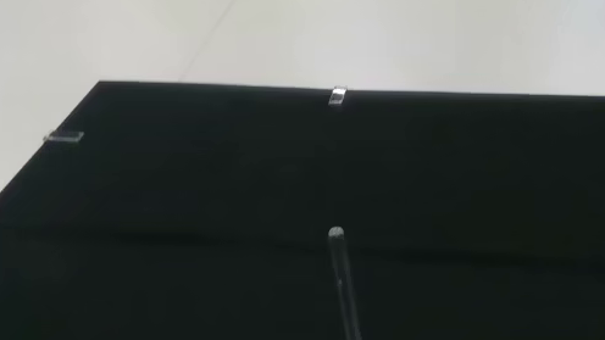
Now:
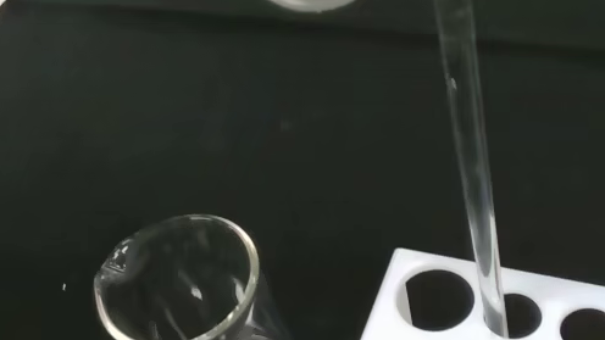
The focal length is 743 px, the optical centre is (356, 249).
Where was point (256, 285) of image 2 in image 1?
out of view
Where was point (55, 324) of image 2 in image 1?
out of view
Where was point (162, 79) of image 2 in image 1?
[112, 279]
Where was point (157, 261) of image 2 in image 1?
out of view
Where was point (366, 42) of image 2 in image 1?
[263, 247]
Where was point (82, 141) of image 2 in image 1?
[53, 327]
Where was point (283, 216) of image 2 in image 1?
out of view
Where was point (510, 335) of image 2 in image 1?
out of view
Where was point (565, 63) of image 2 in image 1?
[398, 259]
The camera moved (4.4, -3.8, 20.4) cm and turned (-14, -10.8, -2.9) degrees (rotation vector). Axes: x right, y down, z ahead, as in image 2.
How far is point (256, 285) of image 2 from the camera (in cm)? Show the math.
Match in image 1: out of view, so can't triangulate
Estimated depth ≈ 29.7 cm
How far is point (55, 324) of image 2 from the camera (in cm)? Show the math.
Match in image 1: out of view, so can't triangulate
Estimated depth ≈ 41.8 cm
